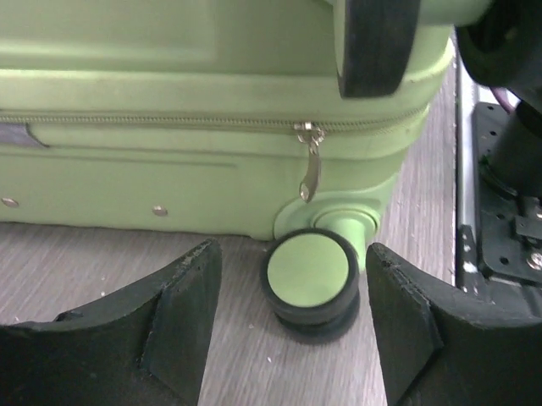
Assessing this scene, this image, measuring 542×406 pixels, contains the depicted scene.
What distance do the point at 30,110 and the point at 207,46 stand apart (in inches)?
3.29

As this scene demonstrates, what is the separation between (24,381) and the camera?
50 millimetres

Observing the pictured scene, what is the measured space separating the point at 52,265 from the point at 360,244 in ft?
0.697

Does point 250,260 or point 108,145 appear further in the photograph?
point 250,260

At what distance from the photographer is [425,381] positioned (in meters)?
0.079

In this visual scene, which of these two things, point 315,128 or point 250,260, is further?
point 250,260

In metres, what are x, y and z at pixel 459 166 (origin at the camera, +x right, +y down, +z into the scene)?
(0.168, -0.033, 0.314)

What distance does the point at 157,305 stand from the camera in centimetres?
8.5

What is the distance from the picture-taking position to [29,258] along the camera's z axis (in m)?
0.270

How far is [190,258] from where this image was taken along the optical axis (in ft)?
0.403

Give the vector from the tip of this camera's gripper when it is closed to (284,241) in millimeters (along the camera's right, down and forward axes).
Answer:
(-1, 4, 63)

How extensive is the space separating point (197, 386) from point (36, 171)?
16.0 centimetres

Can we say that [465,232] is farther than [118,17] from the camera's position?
Yes

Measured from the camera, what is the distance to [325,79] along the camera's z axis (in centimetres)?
13.3

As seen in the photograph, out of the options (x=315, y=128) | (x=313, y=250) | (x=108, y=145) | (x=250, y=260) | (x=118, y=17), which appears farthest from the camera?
(x=250, y=260)

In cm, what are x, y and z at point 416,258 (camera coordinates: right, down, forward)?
(10.5, 4.0, 25.6)

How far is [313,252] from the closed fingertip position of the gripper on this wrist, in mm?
58

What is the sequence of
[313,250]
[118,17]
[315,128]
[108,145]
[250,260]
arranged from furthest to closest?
[250,260] > [313,250] > [108,145] > [315,128] > [118,17]

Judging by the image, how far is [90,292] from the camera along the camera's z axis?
9.88 inches

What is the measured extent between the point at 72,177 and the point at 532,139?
0.965ft

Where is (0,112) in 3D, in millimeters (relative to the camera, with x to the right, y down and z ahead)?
(-113, -38, 162)

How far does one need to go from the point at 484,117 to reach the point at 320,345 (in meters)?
0.268

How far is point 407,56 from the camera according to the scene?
0.217 ft

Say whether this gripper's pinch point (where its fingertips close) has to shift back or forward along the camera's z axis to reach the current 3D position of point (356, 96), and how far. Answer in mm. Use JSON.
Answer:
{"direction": "back", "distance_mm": 73}

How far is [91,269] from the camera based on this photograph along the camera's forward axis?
26.2cm

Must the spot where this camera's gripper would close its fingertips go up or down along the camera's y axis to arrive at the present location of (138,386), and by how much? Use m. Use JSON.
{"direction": "down", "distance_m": 0.018}
